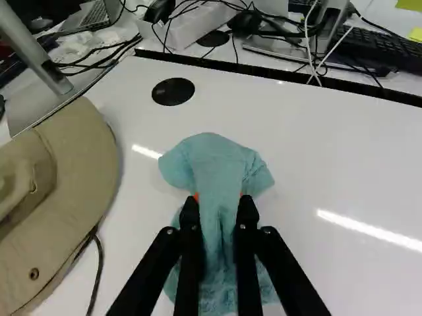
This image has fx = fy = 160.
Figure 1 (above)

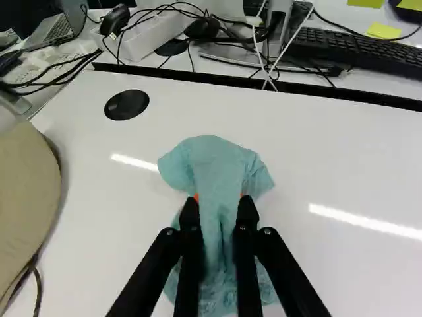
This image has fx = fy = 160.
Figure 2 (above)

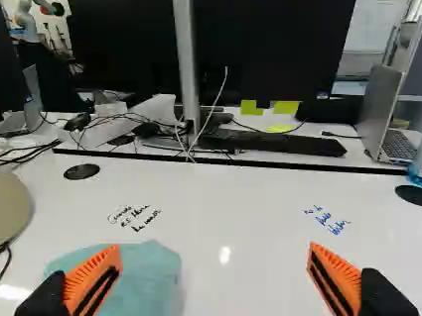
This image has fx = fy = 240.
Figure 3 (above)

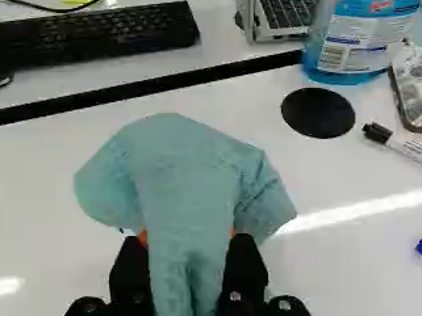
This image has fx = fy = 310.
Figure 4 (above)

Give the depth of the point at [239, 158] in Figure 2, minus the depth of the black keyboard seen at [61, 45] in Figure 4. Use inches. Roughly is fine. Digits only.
-11

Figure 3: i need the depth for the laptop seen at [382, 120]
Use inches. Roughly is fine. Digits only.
26

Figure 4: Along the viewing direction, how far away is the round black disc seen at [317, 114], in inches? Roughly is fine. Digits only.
16

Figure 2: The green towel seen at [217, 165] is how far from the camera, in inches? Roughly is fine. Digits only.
6

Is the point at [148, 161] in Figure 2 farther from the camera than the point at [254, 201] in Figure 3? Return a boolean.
false

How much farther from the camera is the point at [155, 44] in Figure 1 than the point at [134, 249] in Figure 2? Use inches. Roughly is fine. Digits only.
9

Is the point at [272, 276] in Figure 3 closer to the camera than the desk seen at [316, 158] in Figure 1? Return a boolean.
false

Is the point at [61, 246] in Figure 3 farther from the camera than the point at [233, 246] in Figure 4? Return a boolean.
true

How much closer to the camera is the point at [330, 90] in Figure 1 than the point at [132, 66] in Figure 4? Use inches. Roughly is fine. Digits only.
6

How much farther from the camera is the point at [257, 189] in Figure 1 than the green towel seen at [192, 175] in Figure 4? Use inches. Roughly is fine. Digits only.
1

